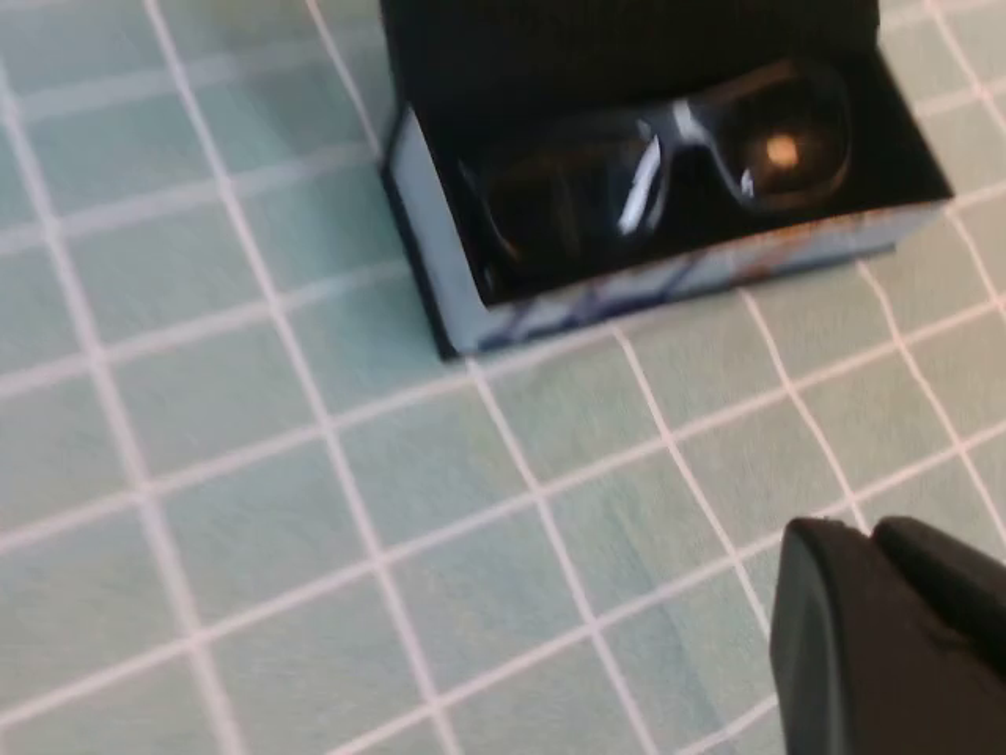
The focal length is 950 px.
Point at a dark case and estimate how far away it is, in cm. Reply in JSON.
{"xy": [488, 71], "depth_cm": 26.3}
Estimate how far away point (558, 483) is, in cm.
27.5
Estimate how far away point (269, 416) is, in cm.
26.1
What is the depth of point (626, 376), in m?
0.29
